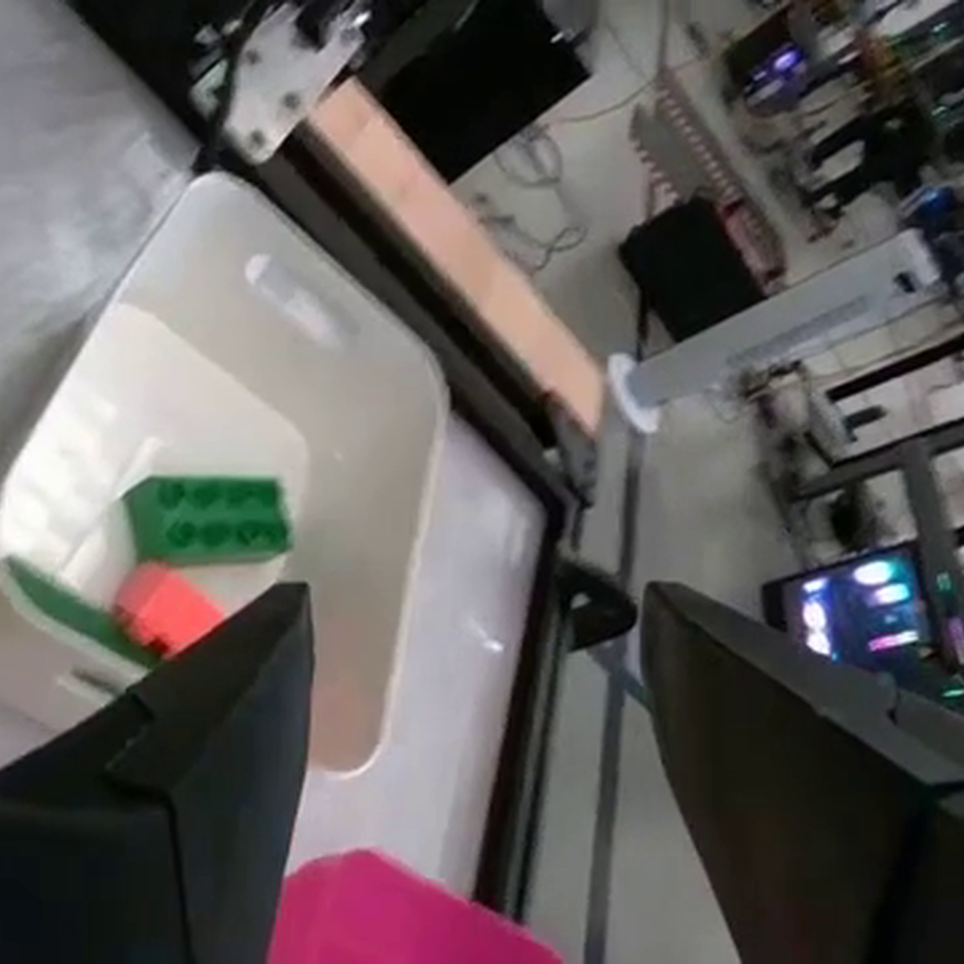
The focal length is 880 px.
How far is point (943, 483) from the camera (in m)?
3.31
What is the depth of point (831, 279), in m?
2.42
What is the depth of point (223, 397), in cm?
39.8
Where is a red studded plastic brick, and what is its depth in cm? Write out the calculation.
Location: (164, 614)
Opposite edges: (133, 639), (192, 581)
Apparent size = sqrt((192 - 133)^2 + (639 - 581)^2) = 83 px
True size: about 2.8 cm
Distance from the camera = focal length * true size / apparent size = 880 * 2.8 / 83 = 29.7 cm
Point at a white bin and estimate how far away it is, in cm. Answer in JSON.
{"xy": [250, 373], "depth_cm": 40.3}
